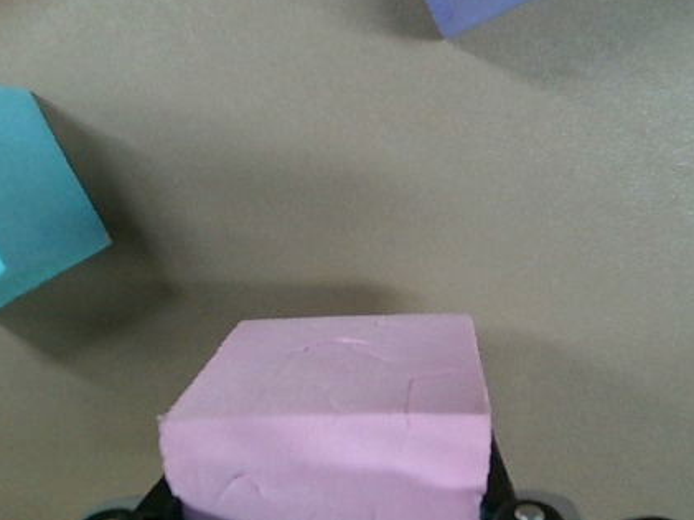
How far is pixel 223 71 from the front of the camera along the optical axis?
0.712 ft

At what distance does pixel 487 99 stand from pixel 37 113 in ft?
0.51

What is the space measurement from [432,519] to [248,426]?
0.124 ft

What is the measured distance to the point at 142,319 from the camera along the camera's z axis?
23.4 cm

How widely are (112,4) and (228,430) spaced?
0.17m

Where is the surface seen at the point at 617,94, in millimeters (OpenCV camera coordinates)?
(88, -54, 200)

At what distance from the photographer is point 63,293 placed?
237mm

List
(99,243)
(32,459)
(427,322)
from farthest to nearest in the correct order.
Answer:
(32,459) → (99,243) → (427,322)

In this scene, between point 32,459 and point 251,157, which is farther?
point 32,459

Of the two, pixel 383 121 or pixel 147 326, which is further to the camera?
pixel 147 326

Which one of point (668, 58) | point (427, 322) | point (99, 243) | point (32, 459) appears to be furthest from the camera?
point (32, 459)

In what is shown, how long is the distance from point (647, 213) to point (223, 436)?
15.5 centimetres

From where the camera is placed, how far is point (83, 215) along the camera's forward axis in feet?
0.73

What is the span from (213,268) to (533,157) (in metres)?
0.12

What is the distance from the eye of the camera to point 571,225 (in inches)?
8.21

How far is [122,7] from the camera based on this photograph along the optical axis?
0.22 meters

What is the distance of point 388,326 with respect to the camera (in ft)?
0.55

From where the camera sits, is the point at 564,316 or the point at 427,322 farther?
the point at 564,316

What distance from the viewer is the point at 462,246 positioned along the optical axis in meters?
0.21

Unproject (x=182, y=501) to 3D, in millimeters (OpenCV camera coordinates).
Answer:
(-31, 46, 127)

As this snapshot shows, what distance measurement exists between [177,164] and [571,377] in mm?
154

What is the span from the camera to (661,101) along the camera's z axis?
198mm

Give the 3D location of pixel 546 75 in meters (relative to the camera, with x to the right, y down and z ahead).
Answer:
(0.066, -0.061, 0.202)
